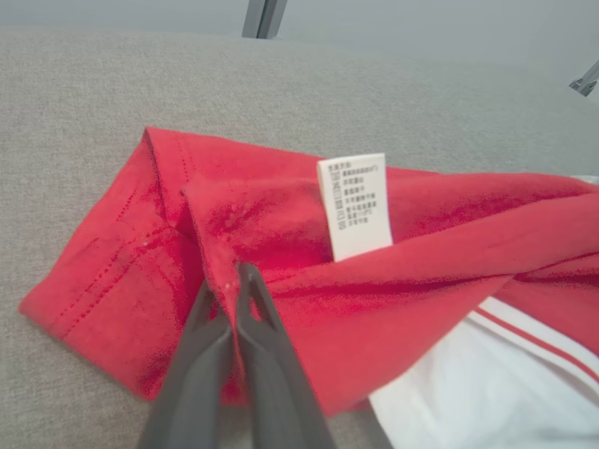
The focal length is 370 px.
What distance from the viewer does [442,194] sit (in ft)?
0.581

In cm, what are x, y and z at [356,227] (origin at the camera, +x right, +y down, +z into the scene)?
(2.0, 0.2, 13.9)

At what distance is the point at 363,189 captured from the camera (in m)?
0.134

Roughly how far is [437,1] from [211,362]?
0.855 m

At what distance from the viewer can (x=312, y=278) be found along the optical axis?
138 mm

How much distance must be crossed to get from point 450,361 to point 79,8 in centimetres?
60.2

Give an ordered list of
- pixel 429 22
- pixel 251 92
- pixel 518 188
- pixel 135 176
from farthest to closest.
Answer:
pixel 429 22 → pixel 251 92 → pixel 518 188 → pixel 135 176

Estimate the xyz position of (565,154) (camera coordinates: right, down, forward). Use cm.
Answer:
(23.1, -6.1, 35.9)

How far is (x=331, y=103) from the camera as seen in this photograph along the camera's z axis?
28.3 cm

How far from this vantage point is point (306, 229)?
141 millimetres

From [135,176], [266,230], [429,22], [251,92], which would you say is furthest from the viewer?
[429,22]

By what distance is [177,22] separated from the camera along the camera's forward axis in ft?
1.833

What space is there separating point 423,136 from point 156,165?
20.2 cm

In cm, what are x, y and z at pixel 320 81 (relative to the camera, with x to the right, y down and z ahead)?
(1.5, -11.4, 30.5)

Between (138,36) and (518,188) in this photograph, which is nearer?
(518,188)

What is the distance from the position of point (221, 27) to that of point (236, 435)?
63.0 cm

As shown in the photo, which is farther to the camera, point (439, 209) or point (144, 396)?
point (439, 209)

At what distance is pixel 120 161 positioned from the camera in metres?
0.177

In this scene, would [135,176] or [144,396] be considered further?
[135,176]

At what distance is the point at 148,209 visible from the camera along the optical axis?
0.505 ft

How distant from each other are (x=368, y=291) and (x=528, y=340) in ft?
0.262

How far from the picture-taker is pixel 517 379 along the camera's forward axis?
158 millimetres

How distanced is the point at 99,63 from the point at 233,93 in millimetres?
93
